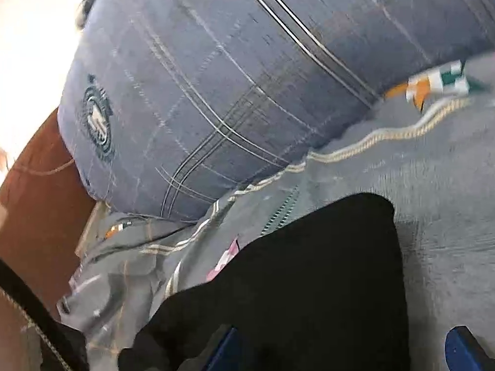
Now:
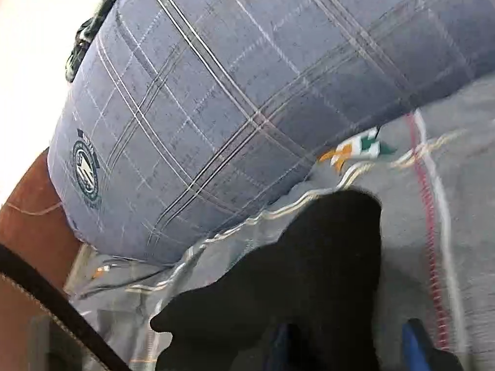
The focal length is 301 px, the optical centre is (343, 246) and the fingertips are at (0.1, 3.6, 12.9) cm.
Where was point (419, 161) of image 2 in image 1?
out of view
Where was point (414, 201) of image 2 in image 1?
out of view
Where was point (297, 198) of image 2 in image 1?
[359, 139]
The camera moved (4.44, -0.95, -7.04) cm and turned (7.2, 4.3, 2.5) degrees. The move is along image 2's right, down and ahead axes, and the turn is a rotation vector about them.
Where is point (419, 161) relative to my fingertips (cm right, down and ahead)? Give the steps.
Same point in image 1: out of view, so can't triangulate
Depth ≈ 23.9 cm
Right of the camera ≈ 6.4 cm
Down from the camera ≈ -7.1 cm
Offset = (right, down, depth) − fingertips = (6.4, -7.1, 23.9) − (0.1, 3.6, 12.9) = (6.3, -10.7, 11.0) cm
Between the fingers? no
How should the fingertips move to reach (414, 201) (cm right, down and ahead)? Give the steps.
Same point in image 1: out of view, so can't triangulate
Depth ≈ 21.2 cm
Right of the camera ≈ 5.2 cm
Down from the camera ≈ -3.2 cm
Offset = (right, down, depth) − fingertips = (5.2, -3.2, 21.2) − (0.1, 3.6, 12.9) = (5.1, -6.8, 8.3) cm
Between the fingers? no
